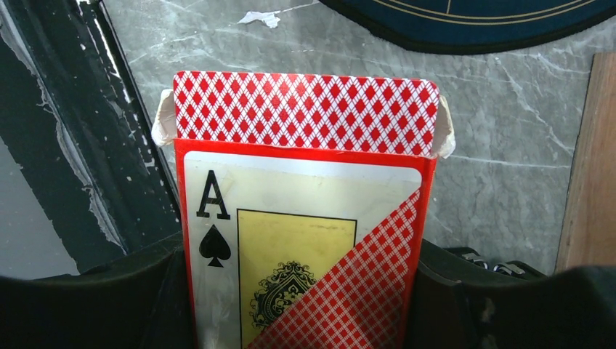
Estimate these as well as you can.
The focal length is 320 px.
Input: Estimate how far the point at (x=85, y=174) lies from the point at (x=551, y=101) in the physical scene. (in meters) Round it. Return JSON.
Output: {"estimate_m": 0.46}
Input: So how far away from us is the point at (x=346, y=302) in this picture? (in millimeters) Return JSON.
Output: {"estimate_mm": 85}
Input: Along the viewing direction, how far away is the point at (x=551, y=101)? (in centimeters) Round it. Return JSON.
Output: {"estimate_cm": 31}
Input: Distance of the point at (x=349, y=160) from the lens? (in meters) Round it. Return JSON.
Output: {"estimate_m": 0.07}
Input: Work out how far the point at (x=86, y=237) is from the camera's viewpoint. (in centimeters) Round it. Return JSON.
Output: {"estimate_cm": 31}
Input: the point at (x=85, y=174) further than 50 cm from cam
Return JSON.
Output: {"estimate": false}
